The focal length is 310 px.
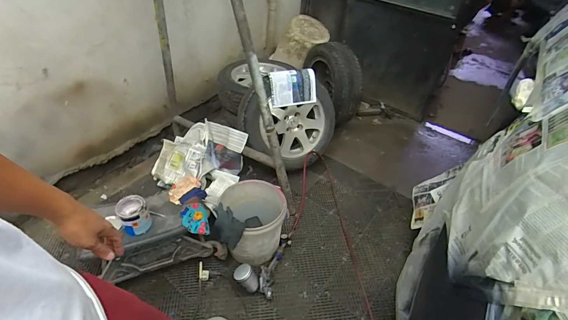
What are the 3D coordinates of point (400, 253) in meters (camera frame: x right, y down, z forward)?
(0.567, 0.456, 1.513)

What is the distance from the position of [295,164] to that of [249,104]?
0.428 metres

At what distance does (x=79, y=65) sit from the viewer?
1553 mm

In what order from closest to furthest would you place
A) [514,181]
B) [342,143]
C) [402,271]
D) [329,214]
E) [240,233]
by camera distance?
1. [514,181]
2. [240,233]
3. [402,271]
4. [329,214]
5. [342,143]

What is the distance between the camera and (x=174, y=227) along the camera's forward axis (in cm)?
122.4

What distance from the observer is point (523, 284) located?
46.5 centimetres

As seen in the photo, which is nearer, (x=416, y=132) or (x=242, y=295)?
(x=242, y=295)

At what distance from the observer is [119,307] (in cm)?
58.2

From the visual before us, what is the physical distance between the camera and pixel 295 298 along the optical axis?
135.1 cm

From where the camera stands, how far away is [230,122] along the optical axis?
2.046 metres

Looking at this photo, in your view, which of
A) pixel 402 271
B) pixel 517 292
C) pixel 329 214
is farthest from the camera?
pixel 329 214

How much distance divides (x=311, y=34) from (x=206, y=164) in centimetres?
119.7

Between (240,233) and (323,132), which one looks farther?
(323,132)

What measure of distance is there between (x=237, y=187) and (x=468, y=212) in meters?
0.932

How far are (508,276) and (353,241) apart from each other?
3.598 feet

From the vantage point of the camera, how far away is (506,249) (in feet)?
1.697

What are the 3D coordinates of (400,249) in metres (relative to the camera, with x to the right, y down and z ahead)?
(0.574, 0.438, 1.522)

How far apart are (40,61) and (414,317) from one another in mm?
1871

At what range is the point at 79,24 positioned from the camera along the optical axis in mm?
1428

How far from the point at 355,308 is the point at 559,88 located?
1053mm

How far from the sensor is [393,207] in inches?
67.79

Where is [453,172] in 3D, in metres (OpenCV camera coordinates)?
(0.724, 0.054, 1.329)

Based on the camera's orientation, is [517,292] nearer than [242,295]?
Yes
